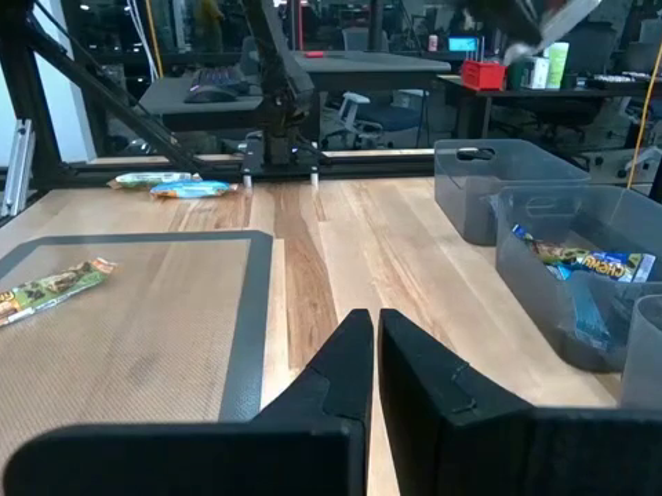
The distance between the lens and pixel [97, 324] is 384 millimeters.
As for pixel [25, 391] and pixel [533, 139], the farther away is pixel [533, 139].
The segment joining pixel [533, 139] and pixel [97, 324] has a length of 3734 millimeters.
